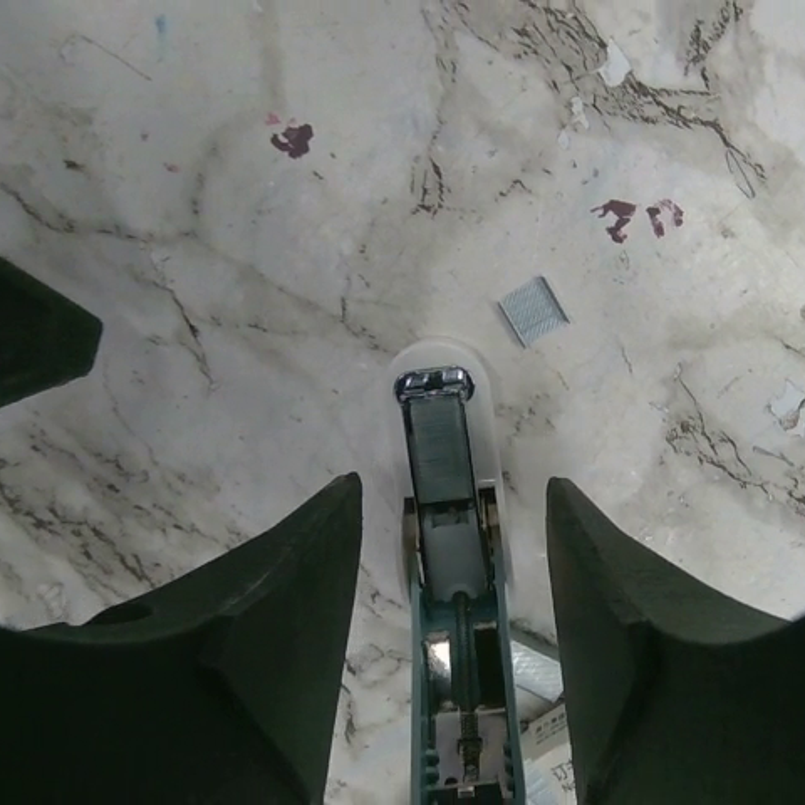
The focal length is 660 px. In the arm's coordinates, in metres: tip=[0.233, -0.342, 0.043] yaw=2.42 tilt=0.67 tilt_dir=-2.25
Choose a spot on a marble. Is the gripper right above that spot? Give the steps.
Marble: at (282, 192)
Spot straight below the gripper: (456, 483)
Offset right in the image: about -0.042 m
Offset up in the image: about 0.069 m
Image right, in the arm's axes = (cos(yaw), sin(yaw)) = (cos(2.42), sin(2.42)) = (-0.751, 0.661)
Image up, in the arm's axes = (-sin(yaw), cos(yaw)) = (-0.661, -0.751)
Move = offset right * image right + offset up * image up = -0.042 * (-0.751, 0.661) + 0.069 * (-0.661, -0.751) = (-0.014, -0.080) m
Target = tip + move = (0.233, -0.342) + (-0.014, -0.080) = (0.219, -0.422) m
Length of the move = sqrt((-0.014)^2 + (-0.080)^2) = 0.081 m
Lined up (within 0.02 m)? 0.081 >= 0.02, so no
